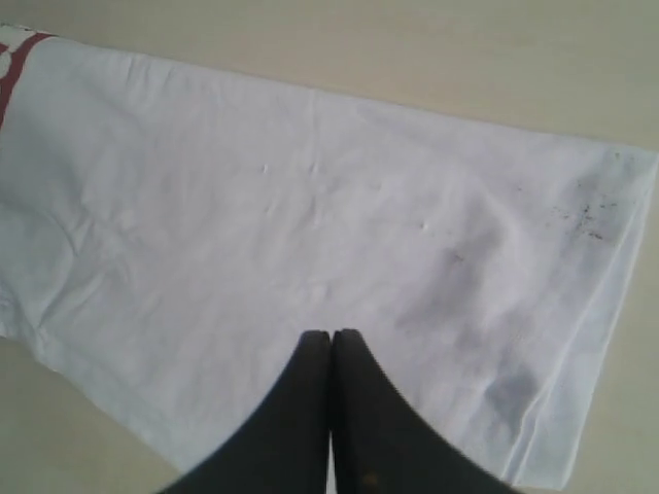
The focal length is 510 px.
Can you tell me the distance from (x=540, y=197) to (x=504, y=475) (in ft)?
0.446

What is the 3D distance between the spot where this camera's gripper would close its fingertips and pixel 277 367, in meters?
0.184

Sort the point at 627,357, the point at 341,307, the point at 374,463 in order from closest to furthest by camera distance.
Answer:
the point at 374,463 → the point at 627,357 → the point at 341,307

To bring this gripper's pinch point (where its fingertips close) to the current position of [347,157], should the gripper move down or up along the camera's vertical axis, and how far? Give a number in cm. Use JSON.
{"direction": "up", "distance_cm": 7.4}

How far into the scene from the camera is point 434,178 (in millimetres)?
280

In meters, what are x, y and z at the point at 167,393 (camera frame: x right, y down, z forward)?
(-0.100, 0.103, 0.319)

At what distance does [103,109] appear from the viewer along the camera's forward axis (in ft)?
1.266

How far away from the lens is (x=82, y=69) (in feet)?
1.317

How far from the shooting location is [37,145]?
0.404 metres

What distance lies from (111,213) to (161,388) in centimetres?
12.7

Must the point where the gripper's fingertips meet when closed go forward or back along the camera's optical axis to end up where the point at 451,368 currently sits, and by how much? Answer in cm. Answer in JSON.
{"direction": "forward", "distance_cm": 13.9}

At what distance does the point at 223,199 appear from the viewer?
330mm

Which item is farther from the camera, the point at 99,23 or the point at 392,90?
the point at 99,23

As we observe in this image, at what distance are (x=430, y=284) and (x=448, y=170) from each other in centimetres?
6.3

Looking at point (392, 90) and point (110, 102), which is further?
point (110, 102)

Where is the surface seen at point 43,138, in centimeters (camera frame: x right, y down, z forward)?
(-22.3, -7.1, 40.3)

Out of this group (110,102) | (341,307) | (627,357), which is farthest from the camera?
(110,102)

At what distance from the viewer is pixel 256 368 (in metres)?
0.299

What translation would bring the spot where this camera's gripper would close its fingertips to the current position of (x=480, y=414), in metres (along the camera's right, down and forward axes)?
(0.075, 0.059, 0.131)

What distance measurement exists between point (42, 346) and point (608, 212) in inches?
14.31

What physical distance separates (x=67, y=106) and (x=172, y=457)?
10.78 inches

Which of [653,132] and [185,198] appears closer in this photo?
[653,132]

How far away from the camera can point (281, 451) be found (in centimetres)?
7.0

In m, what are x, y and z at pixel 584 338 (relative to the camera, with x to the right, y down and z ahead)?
(0.119, 0.051, 0.239)

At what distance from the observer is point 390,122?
11.66 inches

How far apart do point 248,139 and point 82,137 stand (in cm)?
14.5

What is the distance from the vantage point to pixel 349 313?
285 mm
